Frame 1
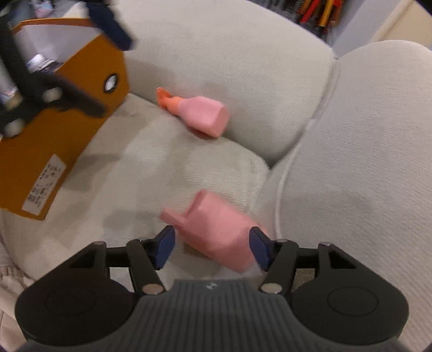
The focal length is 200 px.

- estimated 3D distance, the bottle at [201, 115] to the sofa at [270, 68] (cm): 14.9
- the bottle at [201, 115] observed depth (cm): 26.2
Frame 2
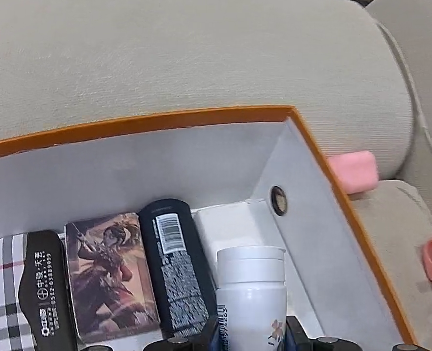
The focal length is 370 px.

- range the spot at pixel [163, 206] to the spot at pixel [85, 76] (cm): 15.0
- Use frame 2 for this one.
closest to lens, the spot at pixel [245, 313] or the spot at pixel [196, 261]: spot at pixel [245, 313]
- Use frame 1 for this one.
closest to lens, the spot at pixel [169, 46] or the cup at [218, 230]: cup at [218, 230]
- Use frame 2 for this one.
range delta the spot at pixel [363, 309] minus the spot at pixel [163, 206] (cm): -7.3
